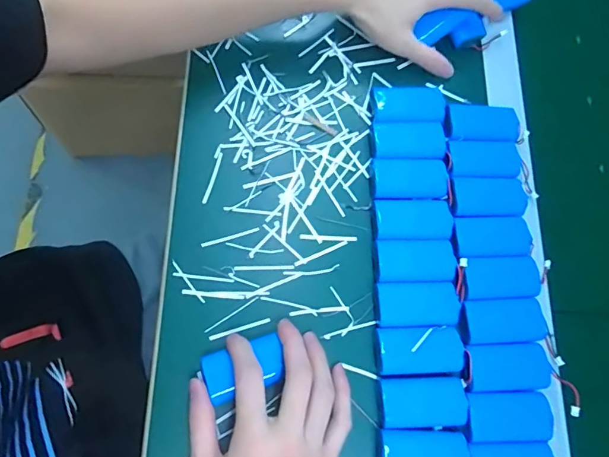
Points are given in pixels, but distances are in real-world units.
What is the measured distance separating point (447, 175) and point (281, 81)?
18.1 cm

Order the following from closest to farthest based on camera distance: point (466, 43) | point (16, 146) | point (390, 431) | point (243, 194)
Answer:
point (390, 431) < point (243, 194) < point (466, 43) < point (16, 146)

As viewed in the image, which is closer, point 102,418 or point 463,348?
point 463,348

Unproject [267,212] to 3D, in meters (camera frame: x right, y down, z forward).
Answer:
(-0.032, -0.014, 0.402)

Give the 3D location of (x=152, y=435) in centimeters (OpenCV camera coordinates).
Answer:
(-11.5, 15.7, 34.4)

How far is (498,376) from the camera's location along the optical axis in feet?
1.219

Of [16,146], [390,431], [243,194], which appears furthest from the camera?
[16,146]

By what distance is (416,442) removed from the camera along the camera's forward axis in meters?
0.352

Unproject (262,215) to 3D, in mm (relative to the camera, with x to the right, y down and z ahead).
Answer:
(-37, -11, 400)

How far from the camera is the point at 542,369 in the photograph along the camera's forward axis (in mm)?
376

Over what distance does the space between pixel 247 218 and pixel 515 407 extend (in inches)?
10.62

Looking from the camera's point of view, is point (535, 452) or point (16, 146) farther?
point (16, 146)

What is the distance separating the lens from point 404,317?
1.240 ft

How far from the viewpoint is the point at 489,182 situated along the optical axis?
1.372 feet

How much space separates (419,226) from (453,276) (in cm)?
5.1

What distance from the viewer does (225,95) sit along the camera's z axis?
0.427 metres

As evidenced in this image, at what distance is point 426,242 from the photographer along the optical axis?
0.395 metres

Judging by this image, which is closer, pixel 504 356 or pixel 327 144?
pixel 504 356

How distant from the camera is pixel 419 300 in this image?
0.381 m

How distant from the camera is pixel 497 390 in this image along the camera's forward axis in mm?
369

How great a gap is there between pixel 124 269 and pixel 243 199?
218 millimetres

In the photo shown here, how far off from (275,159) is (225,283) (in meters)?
0.122

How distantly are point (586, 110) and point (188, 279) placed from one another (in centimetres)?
44.7
